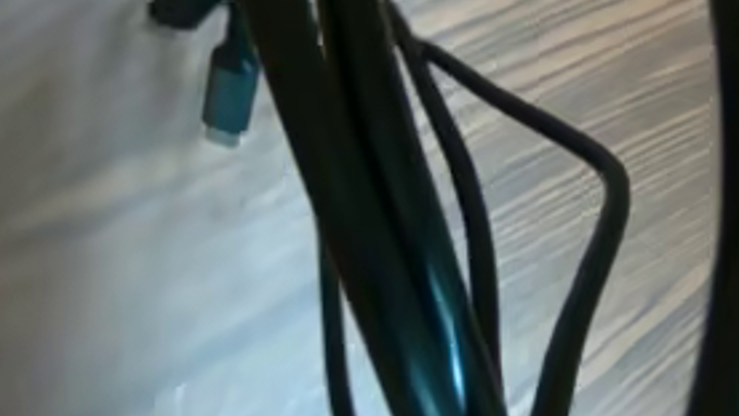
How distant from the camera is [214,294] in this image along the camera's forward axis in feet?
1.09

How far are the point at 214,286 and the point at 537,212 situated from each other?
13.1 centimetres

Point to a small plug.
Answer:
(228, 100)

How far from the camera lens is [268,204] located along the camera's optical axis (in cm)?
33.0

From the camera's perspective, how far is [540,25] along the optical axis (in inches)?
13.44

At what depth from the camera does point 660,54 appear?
359 millimetres

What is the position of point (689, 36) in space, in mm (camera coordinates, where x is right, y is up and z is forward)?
(140, 76, 360)

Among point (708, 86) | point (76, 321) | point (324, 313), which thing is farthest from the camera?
point (708, 86)

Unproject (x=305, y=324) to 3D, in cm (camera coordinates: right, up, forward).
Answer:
(-2.3, -4.4, 34.4)

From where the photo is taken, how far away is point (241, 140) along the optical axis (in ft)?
1.05

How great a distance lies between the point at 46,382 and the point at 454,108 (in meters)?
0.17

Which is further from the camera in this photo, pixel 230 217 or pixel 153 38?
pixel 230 217

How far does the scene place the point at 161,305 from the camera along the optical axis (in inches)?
12.93

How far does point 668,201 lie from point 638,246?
2.5 cm

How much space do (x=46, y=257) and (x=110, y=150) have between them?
4.1cm

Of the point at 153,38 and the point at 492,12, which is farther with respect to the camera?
the point at 492,12

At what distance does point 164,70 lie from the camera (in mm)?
310

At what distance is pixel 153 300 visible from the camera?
328 mm
